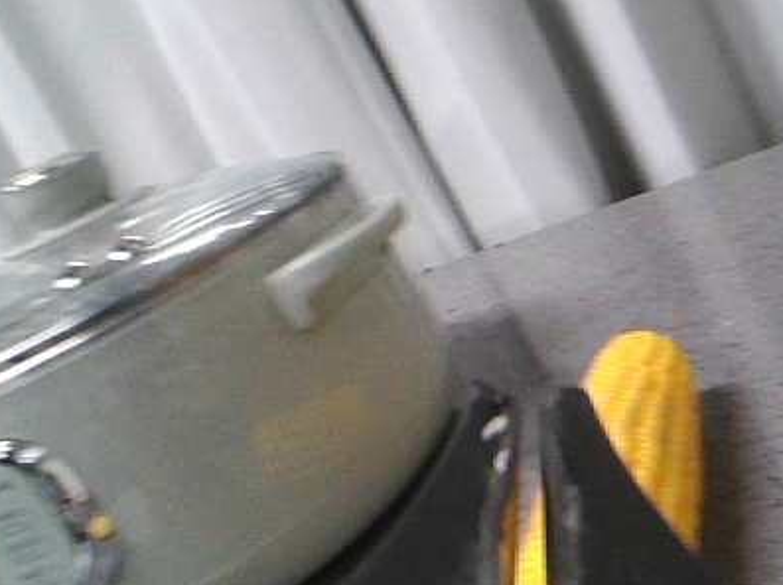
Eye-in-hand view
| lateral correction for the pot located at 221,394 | left |
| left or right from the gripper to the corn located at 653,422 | right |
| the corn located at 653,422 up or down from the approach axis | down |
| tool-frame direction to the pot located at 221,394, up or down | down |
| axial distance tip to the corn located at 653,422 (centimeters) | 16.9 |
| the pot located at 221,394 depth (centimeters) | 35.5 |
